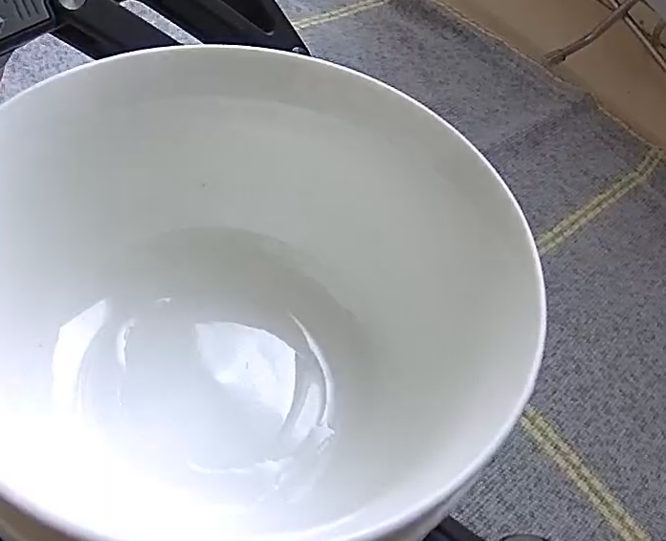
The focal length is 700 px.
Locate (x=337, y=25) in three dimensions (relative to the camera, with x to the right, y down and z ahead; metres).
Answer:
(0.005, -0.117, 0.326)

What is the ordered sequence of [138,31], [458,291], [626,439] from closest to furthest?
[458,291]
[138,31]
[626,439]

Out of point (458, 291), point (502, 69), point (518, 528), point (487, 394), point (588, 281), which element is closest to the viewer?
point (487, 394)

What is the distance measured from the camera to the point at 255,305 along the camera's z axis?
14.5 centimetres

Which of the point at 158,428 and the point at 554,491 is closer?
the point at 158,428

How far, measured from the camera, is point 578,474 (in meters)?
0.202

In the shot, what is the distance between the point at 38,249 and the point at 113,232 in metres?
0.017

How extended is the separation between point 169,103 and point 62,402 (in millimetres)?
62

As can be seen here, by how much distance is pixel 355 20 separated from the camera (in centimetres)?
33.3

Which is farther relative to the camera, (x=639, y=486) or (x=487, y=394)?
(x=639, y=486)

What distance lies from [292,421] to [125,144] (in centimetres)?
6.3

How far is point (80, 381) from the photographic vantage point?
0.127 metres

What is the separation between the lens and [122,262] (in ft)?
0.457

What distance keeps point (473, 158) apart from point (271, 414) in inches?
2.40

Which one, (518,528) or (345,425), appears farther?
(518,528)

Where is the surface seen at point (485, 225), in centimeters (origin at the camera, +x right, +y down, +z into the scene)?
(2.7, -0.8, 12.4)

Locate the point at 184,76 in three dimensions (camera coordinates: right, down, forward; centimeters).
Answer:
(-2.9, -3.9, 13.6)

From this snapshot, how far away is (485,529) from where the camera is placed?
186mm

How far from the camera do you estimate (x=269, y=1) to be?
0.185 m

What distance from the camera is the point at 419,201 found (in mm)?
135

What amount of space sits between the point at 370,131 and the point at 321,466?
0.213 feet

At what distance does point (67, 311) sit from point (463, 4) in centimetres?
30.7

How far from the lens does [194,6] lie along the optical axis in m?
0.171
